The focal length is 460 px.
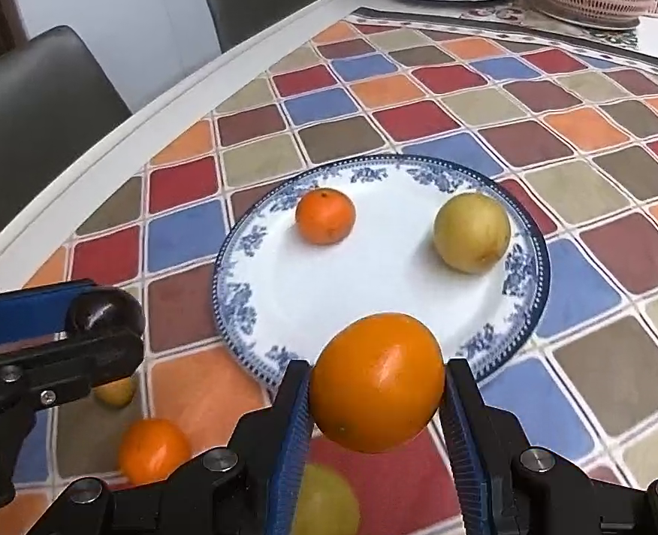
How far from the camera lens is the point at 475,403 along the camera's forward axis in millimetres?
94

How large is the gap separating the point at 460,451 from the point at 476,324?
0.579 feet

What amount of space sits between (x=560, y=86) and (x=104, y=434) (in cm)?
54.0

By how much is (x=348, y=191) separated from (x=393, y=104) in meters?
0.15

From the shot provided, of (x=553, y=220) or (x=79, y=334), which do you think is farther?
(x=553, y=220)

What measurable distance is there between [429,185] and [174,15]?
3.370ft

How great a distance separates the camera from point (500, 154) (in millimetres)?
369

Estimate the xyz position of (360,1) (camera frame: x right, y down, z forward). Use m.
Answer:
(0.048, -0.480, 0.737)

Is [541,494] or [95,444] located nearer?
[541,494]

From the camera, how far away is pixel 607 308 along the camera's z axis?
25.1cm

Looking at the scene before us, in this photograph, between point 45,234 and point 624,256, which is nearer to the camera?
point 624,256

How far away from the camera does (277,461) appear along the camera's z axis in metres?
0.08

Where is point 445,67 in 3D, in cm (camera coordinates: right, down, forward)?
(13.5, -23.7, 49.9)

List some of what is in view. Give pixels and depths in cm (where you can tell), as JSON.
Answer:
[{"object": "small tan fruit", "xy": [117, 393]}, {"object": "plate", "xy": [371, 288], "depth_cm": 29.0}, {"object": "yellow-green fruit", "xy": [322, 513], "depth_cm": 16.9}]

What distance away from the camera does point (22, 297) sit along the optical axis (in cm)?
14.1

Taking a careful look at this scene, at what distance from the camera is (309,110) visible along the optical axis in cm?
46.6

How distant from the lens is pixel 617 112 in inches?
15.71

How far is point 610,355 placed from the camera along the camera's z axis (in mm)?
230
